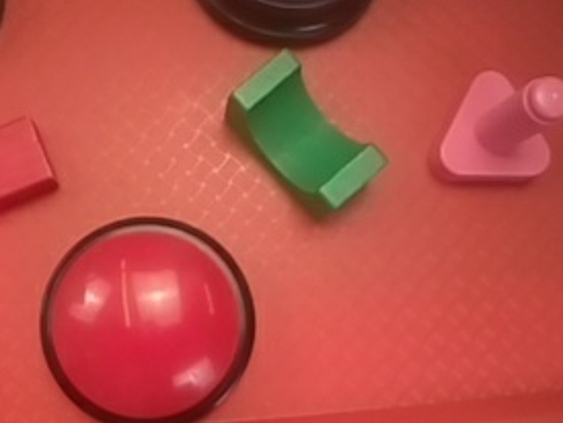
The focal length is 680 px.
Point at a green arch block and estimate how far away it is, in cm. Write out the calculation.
Position in the image: (305, 130)
Edges: (249, 78), (354, 193)
Size in the image = √((354 − 249)² + (193 − 78)²) = 156 px
Physical size ≈ 6.2 cm
Distance = focal length × physical size ÷ size in the image = 680 × 6.2 ÷ 156 = 27.0 cm
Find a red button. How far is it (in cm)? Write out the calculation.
Position in the image: (148, 319)
Edges: (78, 406), (213, 243)
Size in the image = √((213 − 78)² + (406 − 243)²) = 212 px
Physical size ≈ 8.1 cm
Distance = focal length × physical size ÷ size in the image = 680 × 8.1 ÷ 212 = 26.0 cm
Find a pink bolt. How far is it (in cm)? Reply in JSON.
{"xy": [504, 130], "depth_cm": 27.1}
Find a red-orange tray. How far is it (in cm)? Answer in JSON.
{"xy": [479, 341], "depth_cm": 28.9}
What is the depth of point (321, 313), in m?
0.288
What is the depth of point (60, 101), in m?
0.292
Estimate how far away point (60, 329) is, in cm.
25.3
